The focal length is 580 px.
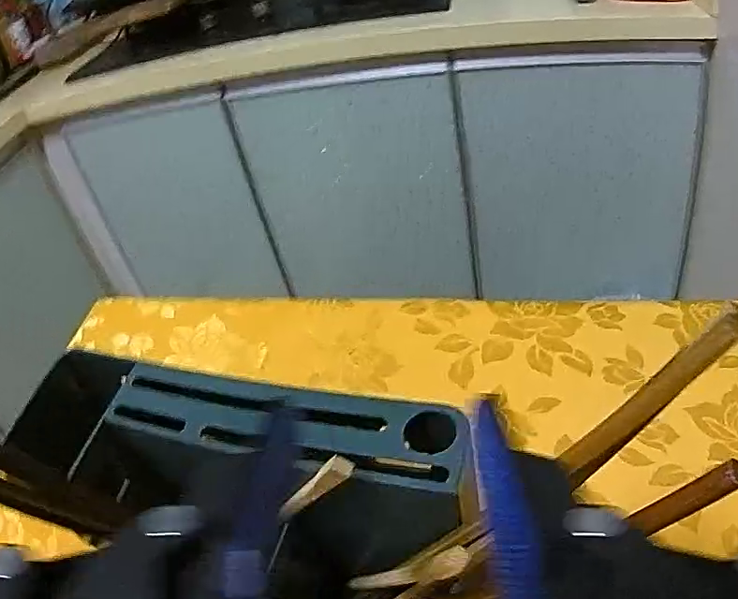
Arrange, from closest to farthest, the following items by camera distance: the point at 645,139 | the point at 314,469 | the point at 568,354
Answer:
the point at 314,469, the point at 568,354, the point at 645,139

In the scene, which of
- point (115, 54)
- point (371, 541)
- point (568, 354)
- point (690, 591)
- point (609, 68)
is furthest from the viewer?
point (115, 54)

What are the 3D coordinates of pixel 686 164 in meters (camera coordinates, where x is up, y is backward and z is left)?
(0.210, -0.795, -0.502)

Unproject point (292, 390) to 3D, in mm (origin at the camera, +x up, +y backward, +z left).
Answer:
(-36, -225, 30)

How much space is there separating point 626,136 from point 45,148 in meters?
1.06

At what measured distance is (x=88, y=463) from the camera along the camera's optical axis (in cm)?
22.3

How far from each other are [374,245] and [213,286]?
1.224 ft

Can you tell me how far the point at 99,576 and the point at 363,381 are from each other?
363mm

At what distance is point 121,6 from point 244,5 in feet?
0.82

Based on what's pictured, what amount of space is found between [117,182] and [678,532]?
1.06m

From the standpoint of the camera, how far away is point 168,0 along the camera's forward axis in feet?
2.83

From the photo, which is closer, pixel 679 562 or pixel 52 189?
pixel 679 562

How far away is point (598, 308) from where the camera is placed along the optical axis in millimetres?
435

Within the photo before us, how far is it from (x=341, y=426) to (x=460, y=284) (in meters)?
0.86

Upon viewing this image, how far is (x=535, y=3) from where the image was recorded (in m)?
0.76

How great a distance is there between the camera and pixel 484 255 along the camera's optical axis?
3.275 feet

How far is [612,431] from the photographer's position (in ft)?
0.46

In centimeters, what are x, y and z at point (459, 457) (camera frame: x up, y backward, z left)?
(-5.4, -18.9, -3.0)

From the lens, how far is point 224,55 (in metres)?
0.82

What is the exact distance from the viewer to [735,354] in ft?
1.22

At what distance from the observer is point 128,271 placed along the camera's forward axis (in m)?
1.20

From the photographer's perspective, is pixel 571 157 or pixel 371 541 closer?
pixel 371 541

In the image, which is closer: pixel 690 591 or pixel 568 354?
pixel 690 591
